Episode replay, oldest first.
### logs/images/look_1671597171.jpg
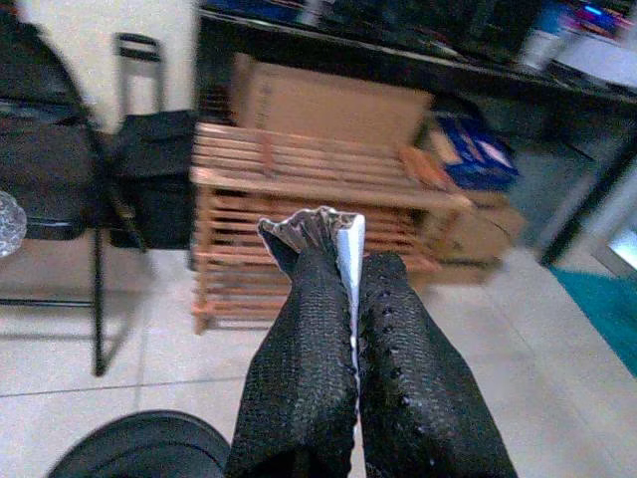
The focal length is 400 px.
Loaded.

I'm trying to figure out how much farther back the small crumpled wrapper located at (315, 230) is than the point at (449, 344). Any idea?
roughly 3.0 cm

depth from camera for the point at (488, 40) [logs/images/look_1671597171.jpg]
roughly 96.3 cm

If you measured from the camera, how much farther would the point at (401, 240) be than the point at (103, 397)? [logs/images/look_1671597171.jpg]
roughly 23.2 cm

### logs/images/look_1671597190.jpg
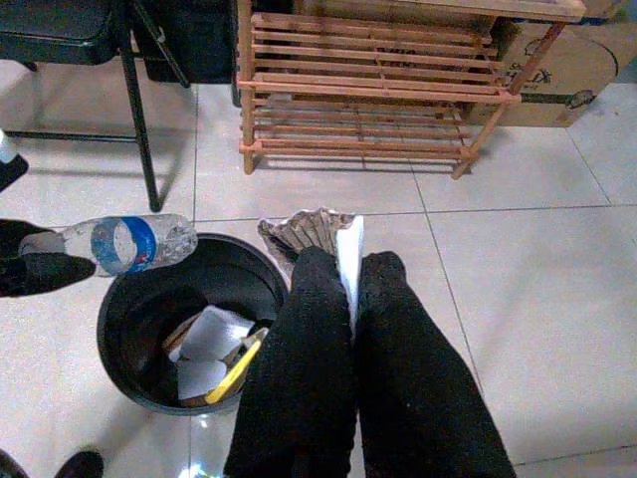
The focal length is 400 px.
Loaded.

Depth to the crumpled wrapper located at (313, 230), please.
roughly 10.6 cm

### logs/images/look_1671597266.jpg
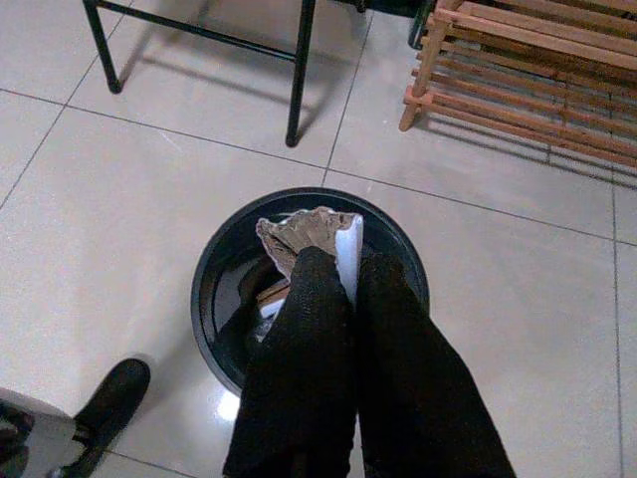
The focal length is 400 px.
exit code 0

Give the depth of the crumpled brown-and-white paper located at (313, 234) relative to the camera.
roughly 10.1 cm

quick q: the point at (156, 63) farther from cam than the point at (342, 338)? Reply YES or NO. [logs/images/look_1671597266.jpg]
YES

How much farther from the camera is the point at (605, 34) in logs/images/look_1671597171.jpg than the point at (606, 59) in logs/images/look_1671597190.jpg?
17.8 cm

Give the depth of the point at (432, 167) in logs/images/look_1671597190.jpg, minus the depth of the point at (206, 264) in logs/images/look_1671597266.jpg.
60.1 cm

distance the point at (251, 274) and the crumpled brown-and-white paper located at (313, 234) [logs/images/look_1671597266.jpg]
roughly 49.2 cm

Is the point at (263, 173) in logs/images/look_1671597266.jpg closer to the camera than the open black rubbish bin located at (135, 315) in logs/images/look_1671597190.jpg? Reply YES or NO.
NO

